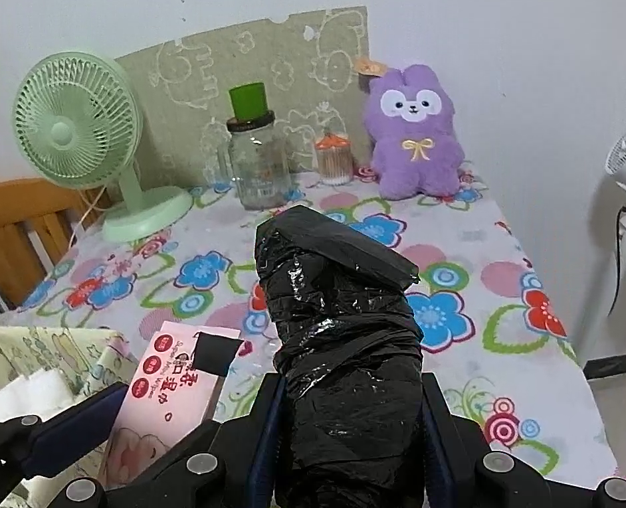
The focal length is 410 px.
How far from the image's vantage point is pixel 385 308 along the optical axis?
0.408ft

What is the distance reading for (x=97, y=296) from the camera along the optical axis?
1.655 feet

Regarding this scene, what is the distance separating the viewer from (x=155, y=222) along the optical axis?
63.6 cm

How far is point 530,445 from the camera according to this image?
24.0 cm

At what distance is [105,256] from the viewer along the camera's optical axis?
1.959 feet

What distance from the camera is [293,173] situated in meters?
0.726

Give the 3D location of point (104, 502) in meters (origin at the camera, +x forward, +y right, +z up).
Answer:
(0.064, -0.044, -0.049)

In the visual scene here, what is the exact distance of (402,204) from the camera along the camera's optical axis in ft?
1.861

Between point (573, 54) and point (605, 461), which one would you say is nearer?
point (605, 461)

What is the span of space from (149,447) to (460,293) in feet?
1.108

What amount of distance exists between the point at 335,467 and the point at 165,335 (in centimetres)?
10.2

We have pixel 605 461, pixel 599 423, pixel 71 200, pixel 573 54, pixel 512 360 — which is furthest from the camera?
pixel 71 200

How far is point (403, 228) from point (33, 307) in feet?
1.810

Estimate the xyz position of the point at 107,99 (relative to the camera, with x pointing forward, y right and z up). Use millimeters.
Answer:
(475, -279, 211)

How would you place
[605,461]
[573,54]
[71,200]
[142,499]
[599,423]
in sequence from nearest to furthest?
[142,499] → [605,461] → [599,423] → [573,54] → [71,200]

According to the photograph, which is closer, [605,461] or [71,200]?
[605,461]

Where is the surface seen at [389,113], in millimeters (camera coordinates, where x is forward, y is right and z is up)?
(571, 109, 207)

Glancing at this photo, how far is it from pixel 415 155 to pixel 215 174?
15.20 inches

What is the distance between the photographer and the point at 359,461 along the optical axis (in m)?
0.083

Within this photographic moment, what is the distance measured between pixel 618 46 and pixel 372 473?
0.820 m

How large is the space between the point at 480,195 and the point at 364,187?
0.589 feet

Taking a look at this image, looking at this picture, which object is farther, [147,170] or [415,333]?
[147,170]

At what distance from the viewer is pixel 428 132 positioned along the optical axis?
0.554m
